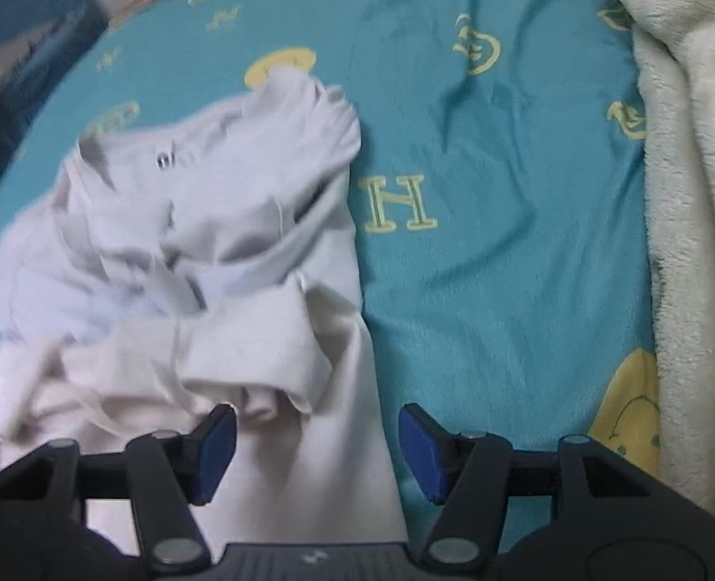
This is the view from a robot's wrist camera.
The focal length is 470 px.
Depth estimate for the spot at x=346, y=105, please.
302 mm
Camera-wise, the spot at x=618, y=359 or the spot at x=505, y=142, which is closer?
The spot at x=618, y=359
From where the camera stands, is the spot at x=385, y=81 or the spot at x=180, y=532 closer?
The spot at x=180, y=532
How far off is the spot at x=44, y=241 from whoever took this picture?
282 mm
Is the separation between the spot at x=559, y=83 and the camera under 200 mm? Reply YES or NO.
NO
